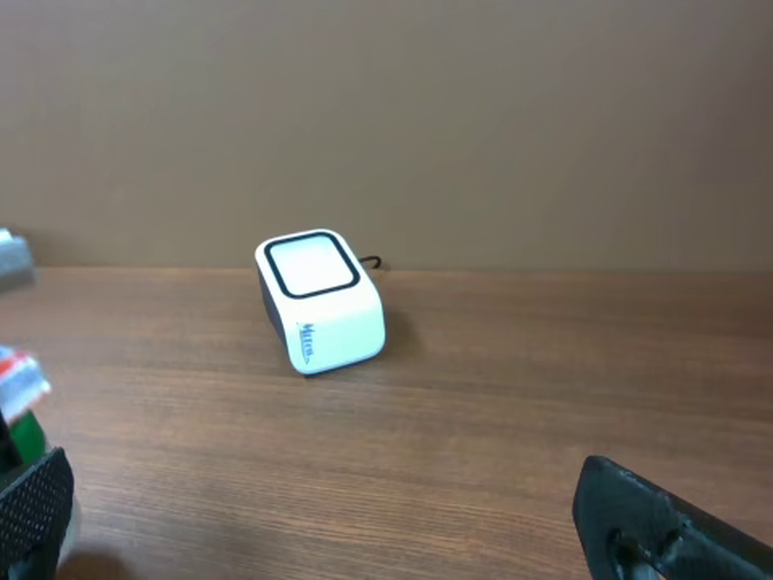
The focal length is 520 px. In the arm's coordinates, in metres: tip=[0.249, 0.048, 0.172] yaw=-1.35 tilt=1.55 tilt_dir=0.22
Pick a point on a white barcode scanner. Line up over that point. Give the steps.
White barcode scanner: pixel (322, 303)
Where the gripper would land: below the picture
Offset right in the picture ≈ -0.013 m
Offset up in the picture ≈ 0.324 m
Picture right, in the arm's axes = (cos(yaw), sin(yaw)) = (cos(-1.35), sin(-1.35)) = (0.219, -0.976)
Picture up, in the arm's axes = (-sin(yaw), cos(yaw)) = (0.976, 0.219)
Move = offset right × picture right + offset up × picture up = -0.013 × (0.219, -0.976) + 0.324 × (0.976, 0.219) = (0.313, 0.084) m
New position = tip + move = (0.249, 0.048) + (0.313, 0.084) = (0.562, 0.132) m
Distance to move = √(0.313² + 0.084²) = 0.324 m
Lined up before the move (within 0.02 m)? 0.324 ≥ 0.02, so no
